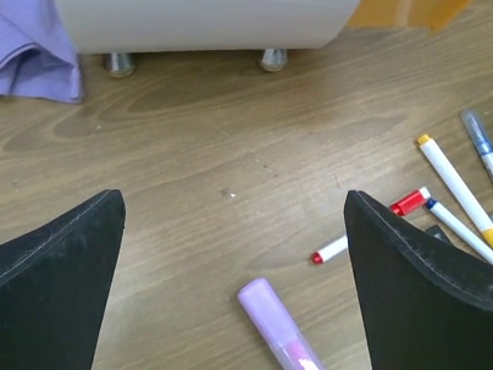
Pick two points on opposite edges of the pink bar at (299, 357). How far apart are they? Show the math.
Actual span ≈ 2.3 cm
Opposite edges: (283, 368), (311, 349)
Apparent span = sqrt((311 - 283)^2 + (368 - 349)^2) = 34 px
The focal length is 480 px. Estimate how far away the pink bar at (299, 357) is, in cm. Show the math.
Distance from the camera = focal length * actual span / apparent span = 480 * 2.3 / 34 = 32.5 cm
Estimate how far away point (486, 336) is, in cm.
6.2
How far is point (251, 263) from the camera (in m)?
0.35
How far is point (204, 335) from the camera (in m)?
0.33
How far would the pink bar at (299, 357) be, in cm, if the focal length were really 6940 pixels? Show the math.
Distance from the camera = focal length * actual span / apparent span = 6940 * 2.3 / 34 = 469.5 cm
